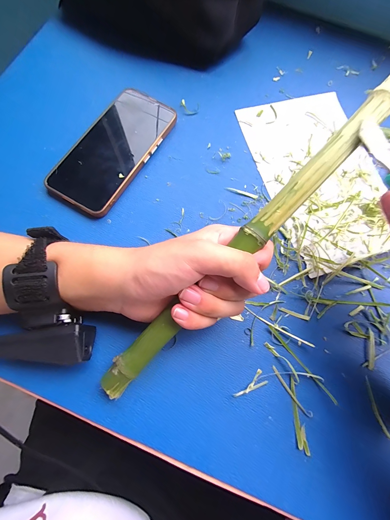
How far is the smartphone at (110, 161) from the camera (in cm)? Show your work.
Edges: (153, 98), (69, 203)
Actual size parallel to the image plane ≈ 15.5 cm
Apparent size = √((153 − 69)² + (203 − 98)²) = 134 px
Focal length ≈ 240 px
Depth = focal length × actual size / apparent size = 240 × 15.5 / 134 = 27.8 cm
